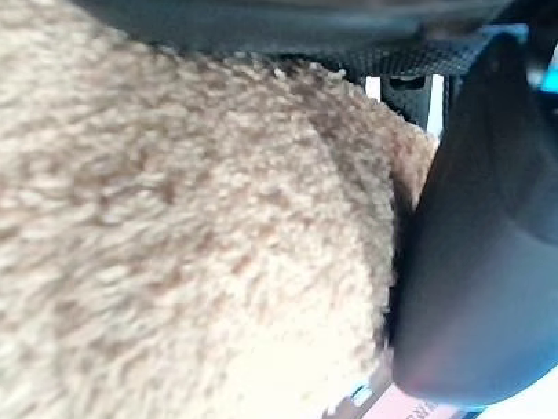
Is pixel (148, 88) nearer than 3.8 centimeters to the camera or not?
nope
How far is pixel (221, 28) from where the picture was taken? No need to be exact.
7 centimeters
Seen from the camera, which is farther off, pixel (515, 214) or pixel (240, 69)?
pixel (240, 69)
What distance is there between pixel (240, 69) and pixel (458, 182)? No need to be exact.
4 centimeters
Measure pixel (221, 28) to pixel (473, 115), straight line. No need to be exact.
4 centimeters
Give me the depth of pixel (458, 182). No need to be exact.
6 centimeters
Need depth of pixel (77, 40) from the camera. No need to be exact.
7 centimeters
